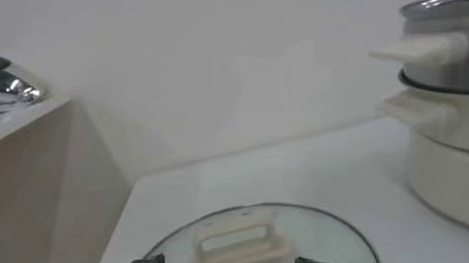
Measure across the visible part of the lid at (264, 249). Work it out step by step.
Real size ≈ 26.7 cm
Opposite edges: (153, 249), (372, 249)
Apparent size = 372 − 153 = 219 px
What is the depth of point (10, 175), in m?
0.711
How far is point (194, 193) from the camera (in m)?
0.577
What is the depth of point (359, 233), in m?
0.378
